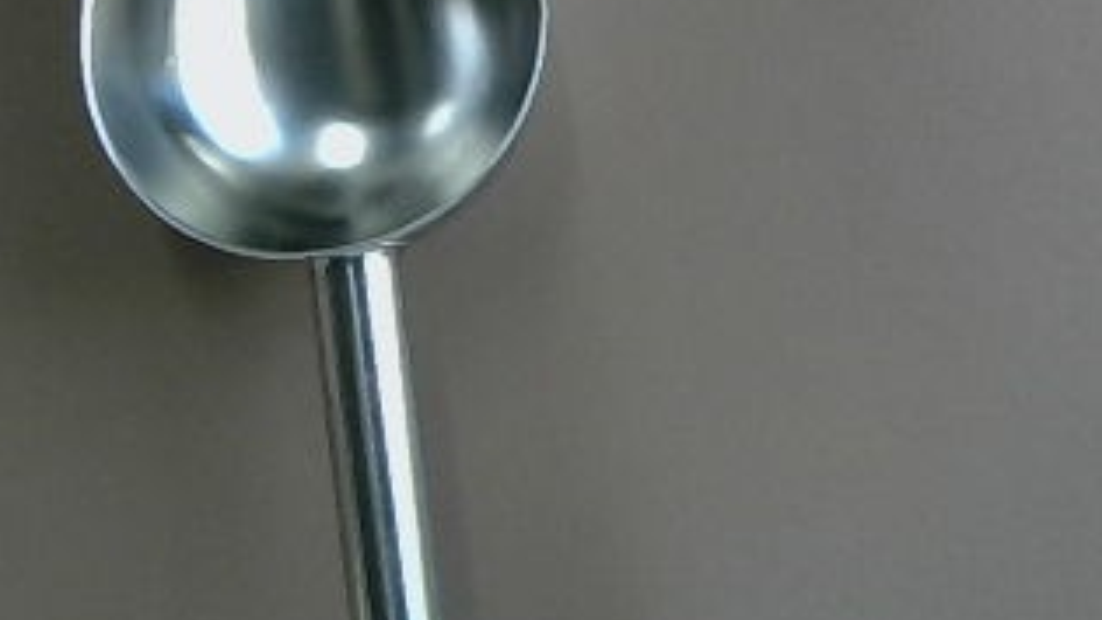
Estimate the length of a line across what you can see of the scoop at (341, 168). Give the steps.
True size ~ 7.7 cm
Edge pixels: (105, 148), (481, 180)
Size in pixels = sqrt((481 - 105)**2 + (180 - 148)**2) = 377 px
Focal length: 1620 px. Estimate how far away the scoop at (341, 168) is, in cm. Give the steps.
Distance from the camera = focal length * true size / size in pixels = 1620 * 7.7 / 377 = 33.1 cm
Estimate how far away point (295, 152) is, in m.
0.345
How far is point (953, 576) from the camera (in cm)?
36.3
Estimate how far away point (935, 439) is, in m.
0.363
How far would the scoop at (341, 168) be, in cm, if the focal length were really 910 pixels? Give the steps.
Distance from the camera = focal length * true size / size in pixels = 910 * 7.7 / 377 = 18.6 cm
